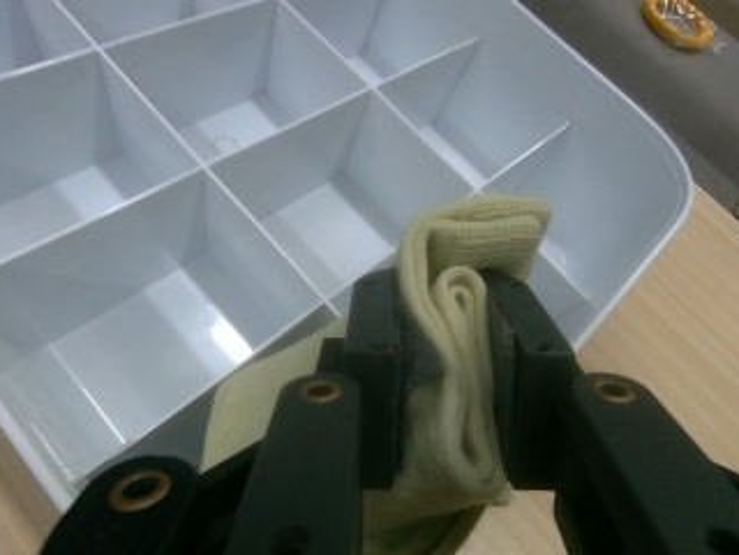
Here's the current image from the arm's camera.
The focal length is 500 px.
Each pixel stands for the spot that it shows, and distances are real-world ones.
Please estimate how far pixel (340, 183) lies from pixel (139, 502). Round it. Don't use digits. Twenty centimetres
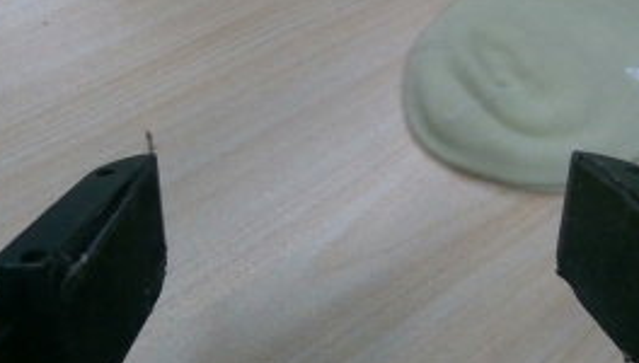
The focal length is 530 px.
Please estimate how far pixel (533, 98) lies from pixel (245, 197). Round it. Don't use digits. Ten centimetres
